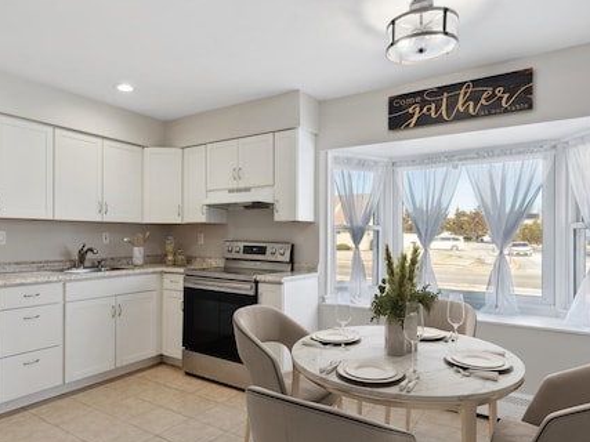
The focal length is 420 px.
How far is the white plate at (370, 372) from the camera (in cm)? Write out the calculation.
Endpoints: (336, 372), (404, 372)
Actual size ≈ 26.2 cm
Size in the image = 404 − 336 = 68 px
Depth = focal length × actual size / size in the image = 420 × 26.2 / 68 = 161.8 cm
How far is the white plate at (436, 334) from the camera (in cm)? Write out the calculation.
Endpoints: (419, 334), (450, 334)
Actual size ≈ 15.7 cm
Size in the image = 450 − 419 = 31 px
Depth = focal length × actual size / size in the image = 420 × 15.7 / 31 = 212.7 cm
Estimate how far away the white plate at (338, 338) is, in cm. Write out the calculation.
Endpoints: (309, 337), (360, 337)
Actual size ≈ 25.7 cm
Size in the image = 360 − 309 = 51 px
Depth = focal length × actual size / size in the image = 420 × 25.7 / 51 = 211.6 cm
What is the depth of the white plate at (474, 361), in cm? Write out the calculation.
Endpoints: (444, 359), (510, 363)
Actual size ≈ 26.9 cm
Size in the image = √((510 − 444)² + (363 − 359)²) = 66 px
Depth = focal length × actual size / size in the image = 420 × 26.9 / 66 = 171.2 cm
